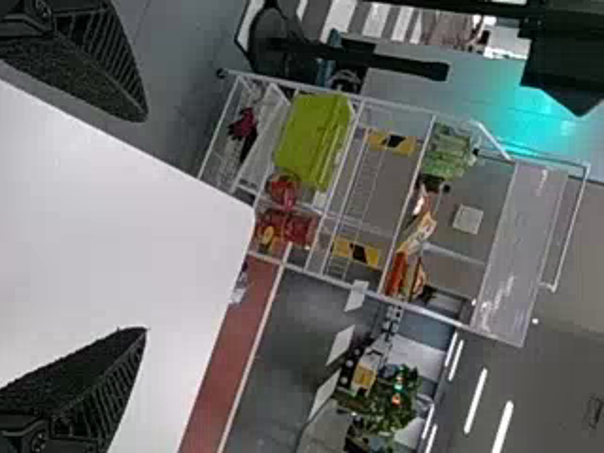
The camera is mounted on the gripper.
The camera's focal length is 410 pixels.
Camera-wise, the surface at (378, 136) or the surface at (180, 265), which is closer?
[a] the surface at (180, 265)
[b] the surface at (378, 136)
[a] the surface at (180, 265)
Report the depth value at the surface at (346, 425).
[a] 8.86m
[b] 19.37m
[a] 8.86m
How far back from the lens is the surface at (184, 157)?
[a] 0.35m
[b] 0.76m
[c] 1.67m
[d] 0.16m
[c] 1.67m
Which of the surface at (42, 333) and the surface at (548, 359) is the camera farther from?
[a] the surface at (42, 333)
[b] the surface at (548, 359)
[b] the surface at (548, 359)
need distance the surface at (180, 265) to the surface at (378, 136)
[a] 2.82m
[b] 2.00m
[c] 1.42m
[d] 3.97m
[b] 2.00m
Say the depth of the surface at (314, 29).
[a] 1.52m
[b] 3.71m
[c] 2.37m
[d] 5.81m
[c] 2.37m
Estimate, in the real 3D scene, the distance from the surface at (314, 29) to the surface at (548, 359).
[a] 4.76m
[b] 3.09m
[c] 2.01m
[a] 4.76m
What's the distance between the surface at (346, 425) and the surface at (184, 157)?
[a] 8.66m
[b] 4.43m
[a] 8.66m
